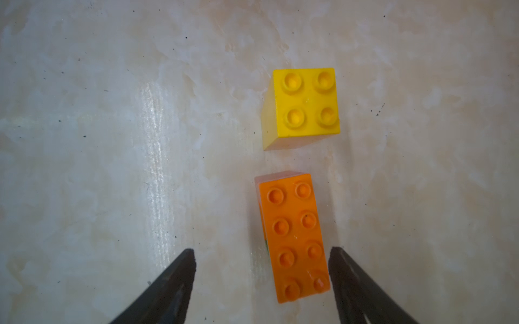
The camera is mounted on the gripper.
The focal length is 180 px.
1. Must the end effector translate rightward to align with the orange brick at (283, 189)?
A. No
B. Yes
B. Yes
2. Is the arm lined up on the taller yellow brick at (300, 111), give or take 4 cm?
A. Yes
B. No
B. No
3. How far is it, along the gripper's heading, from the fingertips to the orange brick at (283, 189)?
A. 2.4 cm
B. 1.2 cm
A. 2.4 cm
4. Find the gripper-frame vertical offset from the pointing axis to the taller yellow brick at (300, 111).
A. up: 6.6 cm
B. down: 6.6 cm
A. up: 6.6 cm
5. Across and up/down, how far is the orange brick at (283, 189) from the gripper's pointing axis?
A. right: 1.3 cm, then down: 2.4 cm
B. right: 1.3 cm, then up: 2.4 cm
B. right: 1.3 cm, then up: 2.4 cm
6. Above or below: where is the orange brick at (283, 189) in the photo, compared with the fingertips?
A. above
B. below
A. above
